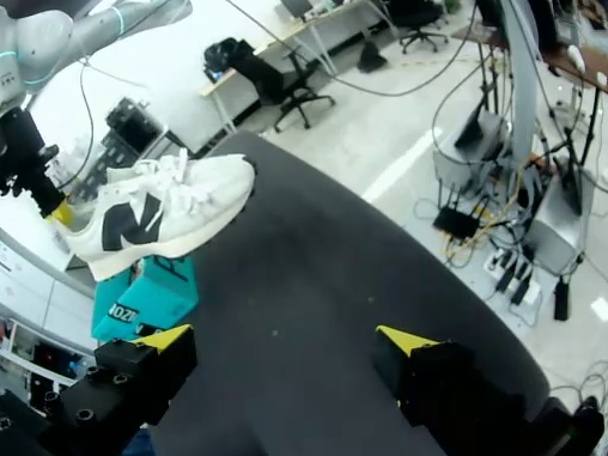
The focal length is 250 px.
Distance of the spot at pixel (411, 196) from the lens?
I'd estimate 4.3 ft.
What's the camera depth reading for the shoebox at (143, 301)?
1.4 ft.
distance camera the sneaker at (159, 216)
About 0.8 ft from the camera.
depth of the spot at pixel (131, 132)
Close to 6.9 ft.
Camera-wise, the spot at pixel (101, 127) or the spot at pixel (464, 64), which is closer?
Should be the spot at pixel (464, 64).
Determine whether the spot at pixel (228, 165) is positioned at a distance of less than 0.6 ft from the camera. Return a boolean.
False
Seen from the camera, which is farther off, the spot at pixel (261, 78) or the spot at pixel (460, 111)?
The spot at pixel (261, 78), I'd say.
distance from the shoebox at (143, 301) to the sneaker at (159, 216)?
Straight line: 1.0 ft.
